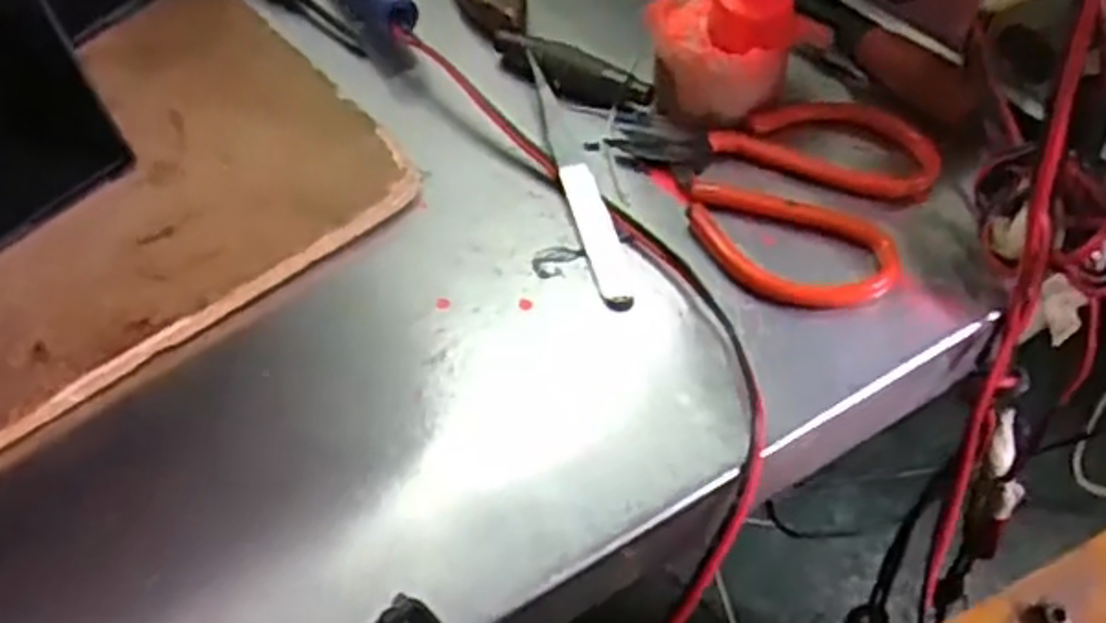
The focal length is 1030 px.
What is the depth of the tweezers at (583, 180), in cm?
35.4
